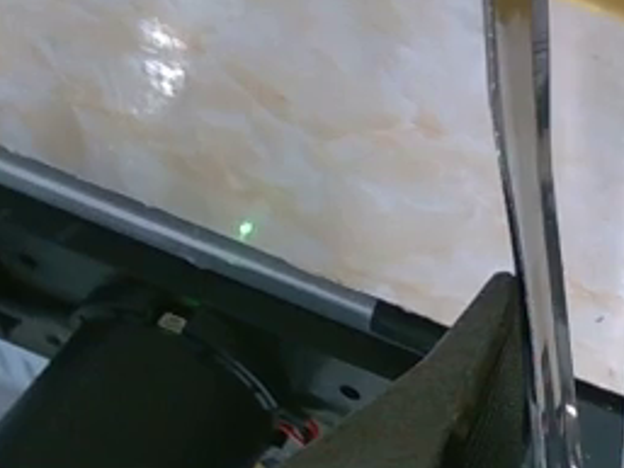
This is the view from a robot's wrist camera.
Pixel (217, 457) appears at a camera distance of 30.0 centimetres.
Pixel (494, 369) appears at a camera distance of 10.9 centimetres.
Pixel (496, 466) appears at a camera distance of 10.7 centimetres.
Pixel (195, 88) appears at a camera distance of 25.2 centimetres.
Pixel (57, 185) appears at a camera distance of 31.3 centimetres.
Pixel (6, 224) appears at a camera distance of 32.6 centimetres.
